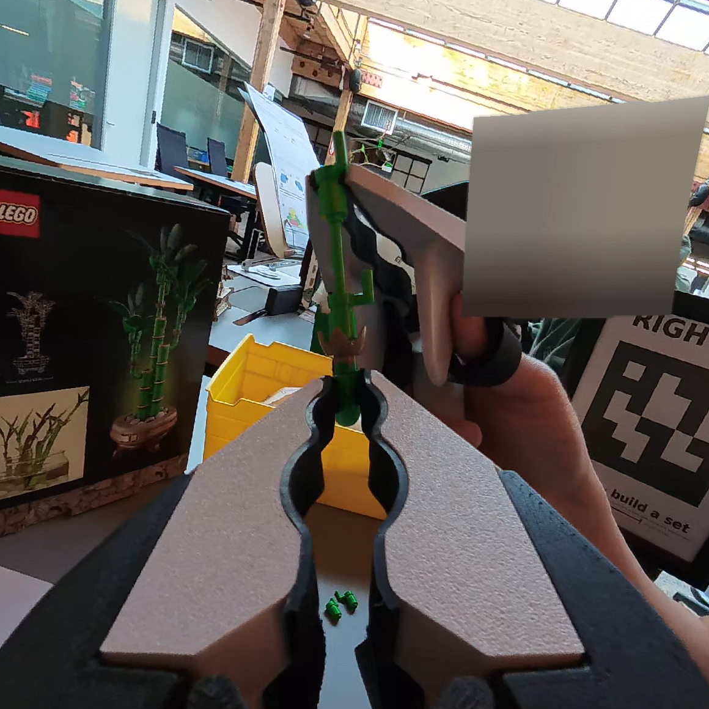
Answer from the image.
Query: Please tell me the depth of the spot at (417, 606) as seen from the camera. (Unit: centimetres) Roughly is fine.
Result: The camera sees the spot at (417, 606) at a depth of 7cm.
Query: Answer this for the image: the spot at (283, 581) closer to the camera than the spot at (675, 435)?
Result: Yes.
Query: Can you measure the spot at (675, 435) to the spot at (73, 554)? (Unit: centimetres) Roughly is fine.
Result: A string stretched from the spot at (675, 435) to the spot at (73, 554) would measure 63cm.
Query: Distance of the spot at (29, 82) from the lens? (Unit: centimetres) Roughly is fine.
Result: The camera is separated from the spot at (29, 82) by 488cm.
